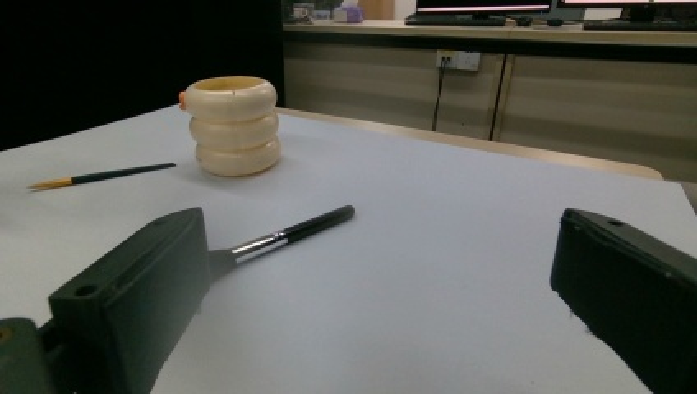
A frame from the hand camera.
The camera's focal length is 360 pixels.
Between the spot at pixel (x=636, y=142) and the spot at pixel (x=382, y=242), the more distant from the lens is the spot at pixel (x=636, y=142).
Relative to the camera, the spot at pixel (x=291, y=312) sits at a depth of 0.236 m.
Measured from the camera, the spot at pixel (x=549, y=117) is 1.370 m away.
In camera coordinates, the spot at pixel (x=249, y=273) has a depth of 0.270 m.
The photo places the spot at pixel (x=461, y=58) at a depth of 1.402 m.
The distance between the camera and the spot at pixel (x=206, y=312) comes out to 0.236 m.
